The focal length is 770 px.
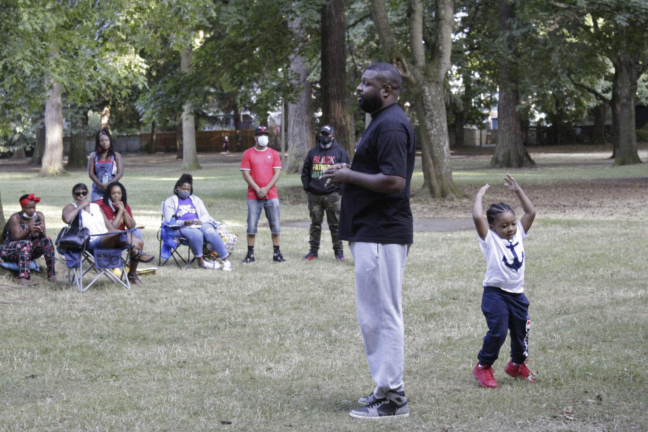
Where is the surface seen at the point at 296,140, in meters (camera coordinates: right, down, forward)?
(-1.16, -3.18, 32.75)

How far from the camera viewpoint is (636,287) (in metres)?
8.60

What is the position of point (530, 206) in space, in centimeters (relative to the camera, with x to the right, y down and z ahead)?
(146, -7, 548)

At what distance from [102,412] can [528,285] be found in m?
5.53

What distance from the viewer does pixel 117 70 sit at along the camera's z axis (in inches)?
477

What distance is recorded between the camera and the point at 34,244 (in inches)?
377

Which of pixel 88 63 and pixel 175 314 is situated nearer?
pixel 175 314

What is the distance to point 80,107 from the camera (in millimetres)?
43281

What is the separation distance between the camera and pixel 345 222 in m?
4.71

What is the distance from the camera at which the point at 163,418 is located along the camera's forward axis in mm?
4812

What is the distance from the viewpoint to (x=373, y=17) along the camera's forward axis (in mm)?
19406

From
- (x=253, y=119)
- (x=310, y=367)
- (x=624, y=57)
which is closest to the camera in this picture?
(x=310, y=367)

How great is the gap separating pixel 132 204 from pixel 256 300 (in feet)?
42.5

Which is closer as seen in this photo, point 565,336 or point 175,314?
point 565,336

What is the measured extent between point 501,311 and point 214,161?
46.0 metres

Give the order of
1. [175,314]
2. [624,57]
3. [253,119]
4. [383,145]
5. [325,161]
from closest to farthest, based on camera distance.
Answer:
[383,145], [175,314], [325,161], [624,57], [253,119]

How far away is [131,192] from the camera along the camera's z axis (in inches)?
982

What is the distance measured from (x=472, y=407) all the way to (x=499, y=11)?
28850 millimetres

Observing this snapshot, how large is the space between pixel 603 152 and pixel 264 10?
119ft

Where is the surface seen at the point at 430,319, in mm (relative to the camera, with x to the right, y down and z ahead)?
(1036, 1004, 7508)

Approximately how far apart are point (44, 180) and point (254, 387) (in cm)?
2988

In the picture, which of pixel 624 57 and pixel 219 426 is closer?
pixel 219 426

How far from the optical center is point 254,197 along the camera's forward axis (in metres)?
11.2
